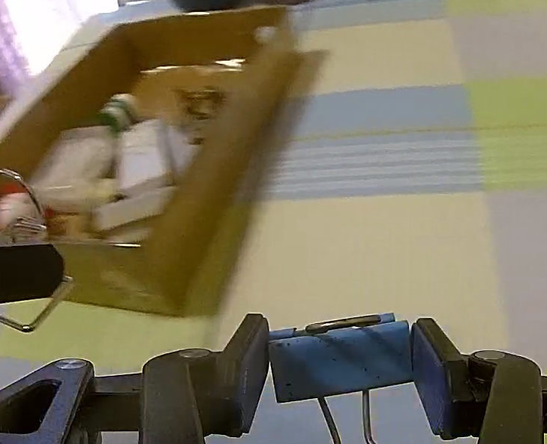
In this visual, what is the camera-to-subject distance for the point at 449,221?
355mm

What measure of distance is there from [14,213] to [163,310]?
0.527 ft

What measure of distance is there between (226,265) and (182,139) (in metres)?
0.158

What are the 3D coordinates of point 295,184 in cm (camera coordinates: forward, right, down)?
(42.5, 1.6, -2.8)

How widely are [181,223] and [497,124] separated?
25.5cm

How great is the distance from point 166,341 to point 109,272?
2.20 inches

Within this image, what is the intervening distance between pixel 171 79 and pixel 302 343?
0.529 meters

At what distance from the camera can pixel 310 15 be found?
65.6cm

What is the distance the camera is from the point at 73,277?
362 mm

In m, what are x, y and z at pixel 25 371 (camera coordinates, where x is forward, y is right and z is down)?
(0.350, -0.171, 0.103)

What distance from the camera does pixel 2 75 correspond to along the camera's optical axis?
1.998 m

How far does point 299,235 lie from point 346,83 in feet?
0.654

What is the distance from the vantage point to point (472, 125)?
0.422 m

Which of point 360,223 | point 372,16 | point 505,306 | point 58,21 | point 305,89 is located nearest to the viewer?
point 505,306

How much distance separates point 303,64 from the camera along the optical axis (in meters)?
0.565

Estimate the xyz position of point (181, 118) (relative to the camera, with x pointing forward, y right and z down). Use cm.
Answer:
(53.2, -9.0, -9.9)

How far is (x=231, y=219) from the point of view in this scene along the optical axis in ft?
1.358

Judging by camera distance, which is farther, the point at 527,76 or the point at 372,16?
the point at 372,16

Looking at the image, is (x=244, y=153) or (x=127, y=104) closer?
(x=244, y=153)

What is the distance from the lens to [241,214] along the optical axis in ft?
1.362

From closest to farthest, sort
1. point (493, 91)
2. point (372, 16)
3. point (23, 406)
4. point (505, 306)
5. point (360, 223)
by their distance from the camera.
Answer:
point (23, 406) → point (505, 306) → point (360, 223) → point (493, 91) → point (372, 16)

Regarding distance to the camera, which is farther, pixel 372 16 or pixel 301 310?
pixel 372 16

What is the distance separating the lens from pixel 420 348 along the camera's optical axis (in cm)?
11.5
